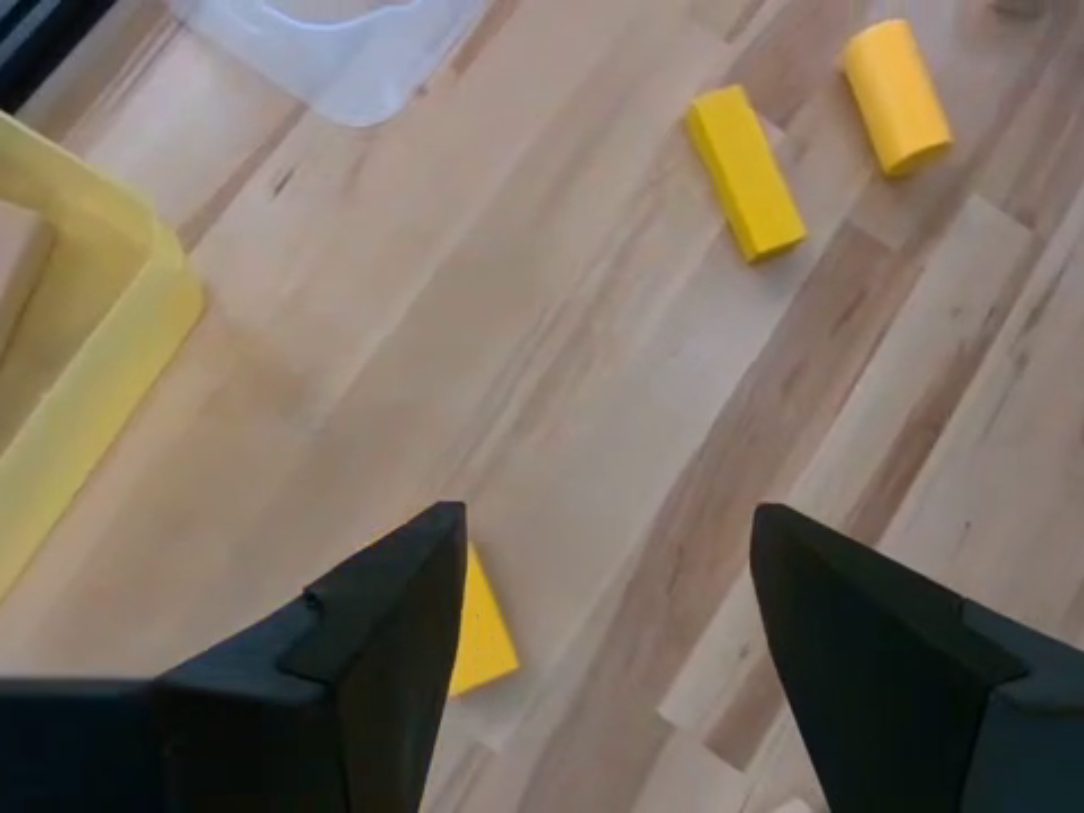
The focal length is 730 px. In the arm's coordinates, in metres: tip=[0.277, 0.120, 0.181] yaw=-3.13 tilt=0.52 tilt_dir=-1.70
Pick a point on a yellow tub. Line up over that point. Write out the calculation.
Yellow tub: at (116, 335)
Going straight down, the gripper lands at: (544, 540)
Error right in the image ≈ -0.147 m
Error up in the image ≈ 0.069 m
Image right, in the arm's axes = (cos(yaw), sin(yaw)) = (cos(-3.13), sin(-3.13)) = (-1.000, -0.012)
Image up, in the arm's axes = (-sin(yaw), cos(yaw)) = (0.012, -1.000)
Move = error right * image right + error up * image up = -0.147 * (-1.000, -0.012) + 0.069 * (0.012, -1.000) = (0.148, -0.067) m
New position = tip + move = (0.277, 0.120) + (0.148, -0.067) = (0.425, 0.053) m
Distance to move = sqrt(0.148^2 + (-0.067)^2) = 0.162 m
Lined up already (within 0.02 m)? 0.162 >= 0.02, so no
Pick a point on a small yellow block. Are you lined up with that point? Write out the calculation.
Small yellow block: at (723, 125)
Going straight down, the gripper lands at: (544, 540)
Error right in the image ≈ 0.078 m
Error up in the image ≈ 0.177 m
Image right, in the arm's axes = (cos(yaw), sin(yaw)) = (cos(-3.13), sin(-3.13)) = (-1.000, -0.012)
Image up, in the arm's axes = (-sin(yaw), cos(yaw)) = (0.012, -1.000)
Move = error right * image right + error up * image up = 0.078 * (-1.000, -0.012) + 0.177 * (0.012, -1.000) = (-0.076, -0.178) m
New position = tip + move = (0.277, 0.120) + (-0.076, -0.178) = (0.201, -0.058) m
Distance to move = sqrt((-0.076)^2 + (-0.178)^2) = 0.194 m
Lined up (within 0.02 m)? 0.194 >= 0.02, so no
